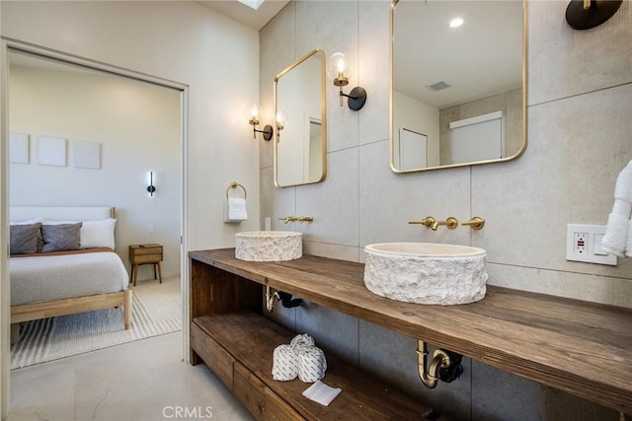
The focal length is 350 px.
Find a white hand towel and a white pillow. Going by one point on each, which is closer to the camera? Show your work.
White hand towel: at (616, 235), depth ~ 77.6 cm
White pillow: at (94, 232), depth ~ 290.8 cm
Compare the depths: 77.6 < 290.8
Closer: white hand towel
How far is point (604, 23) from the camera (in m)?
0.90
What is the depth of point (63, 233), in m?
2.70
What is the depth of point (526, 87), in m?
1.00
